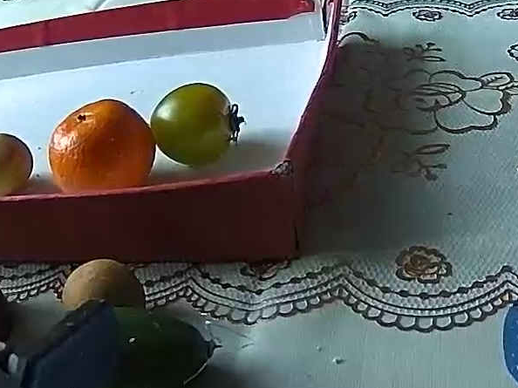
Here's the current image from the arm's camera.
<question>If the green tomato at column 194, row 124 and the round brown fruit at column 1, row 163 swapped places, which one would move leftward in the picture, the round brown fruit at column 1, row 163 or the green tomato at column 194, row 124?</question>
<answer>The green tomato</answer>
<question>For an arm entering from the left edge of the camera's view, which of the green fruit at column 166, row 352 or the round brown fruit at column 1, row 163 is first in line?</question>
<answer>The round brown fruit</answer>
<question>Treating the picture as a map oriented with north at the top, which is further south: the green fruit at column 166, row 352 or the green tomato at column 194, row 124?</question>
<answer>The green fruit</answer>
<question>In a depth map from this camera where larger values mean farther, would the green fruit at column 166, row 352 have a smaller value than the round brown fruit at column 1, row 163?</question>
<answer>Yes</answer>
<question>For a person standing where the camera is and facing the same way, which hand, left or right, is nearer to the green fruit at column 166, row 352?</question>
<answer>Left</answer>
